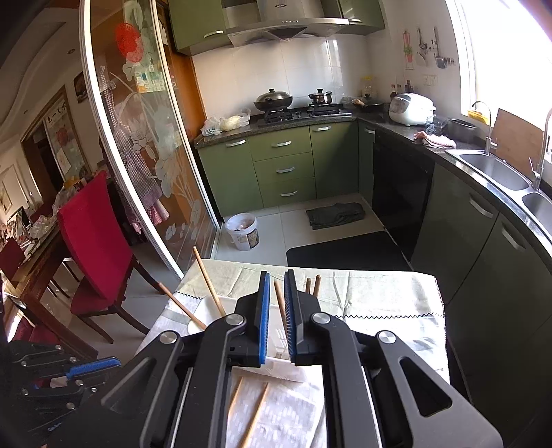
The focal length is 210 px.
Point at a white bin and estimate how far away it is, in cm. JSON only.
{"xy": [243, 231], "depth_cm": 151.0}
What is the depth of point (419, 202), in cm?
90.8
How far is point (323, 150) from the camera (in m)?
1.564
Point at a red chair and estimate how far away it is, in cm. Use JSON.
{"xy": [97, 234], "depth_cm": 78.3}
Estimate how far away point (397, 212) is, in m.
1.174
